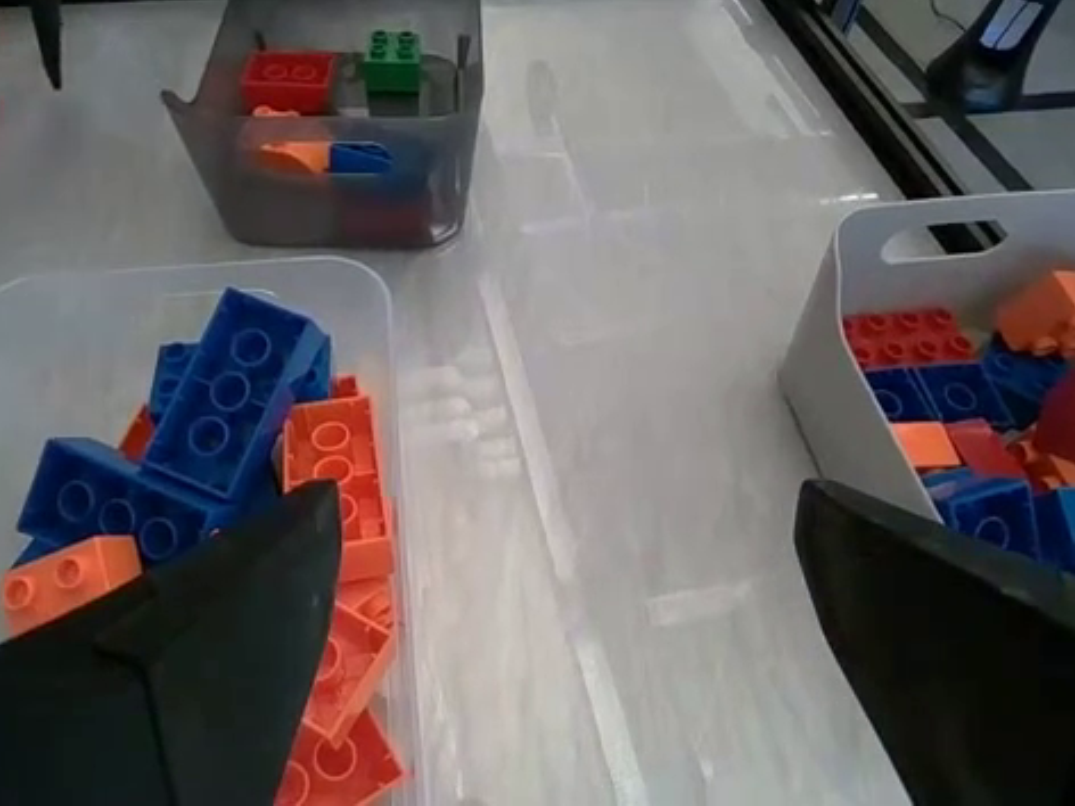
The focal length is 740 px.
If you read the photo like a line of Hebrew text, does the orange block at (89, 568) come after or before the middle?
After.

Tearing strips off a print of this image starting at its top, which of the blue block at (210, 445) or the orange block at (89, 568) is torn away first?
The blue block.

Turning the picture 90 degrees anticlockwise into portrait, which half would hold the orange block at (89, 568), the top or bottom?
Bottom.

